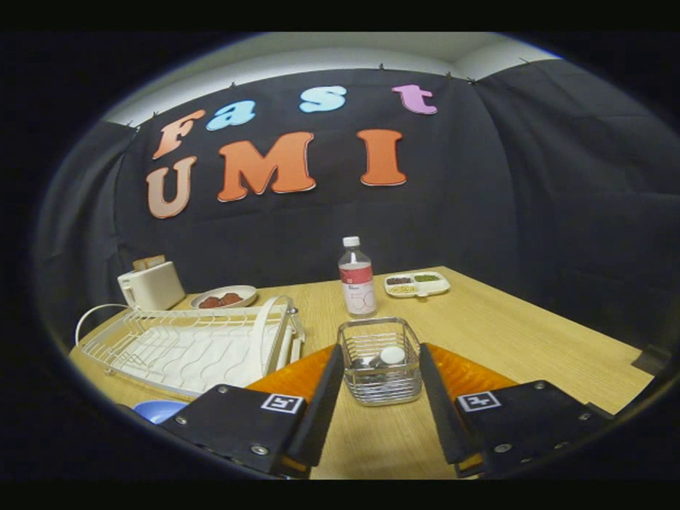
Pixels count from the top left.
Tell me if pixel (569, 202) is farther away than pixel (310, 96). No
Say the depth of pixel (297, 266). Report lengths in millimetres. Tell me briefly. Roughly 747 millimeters from the viewpoint.
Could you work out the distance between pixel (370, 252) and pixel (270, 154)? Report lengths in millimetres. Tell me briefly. Roughly 492 millimeters in a straight line.
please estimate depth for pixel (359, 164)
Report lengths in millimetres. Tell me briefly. Looks like 703 millimeters.
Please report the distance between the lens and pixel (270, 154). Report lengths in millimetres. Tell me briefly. Roughly 690 millimeters.
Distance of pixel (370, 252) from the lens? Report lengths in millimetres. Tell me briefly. Approximately 748 millimeters.
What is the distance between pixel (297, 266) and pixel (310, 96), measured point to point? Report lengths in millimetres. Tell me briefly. Approximately 683 millimeters.
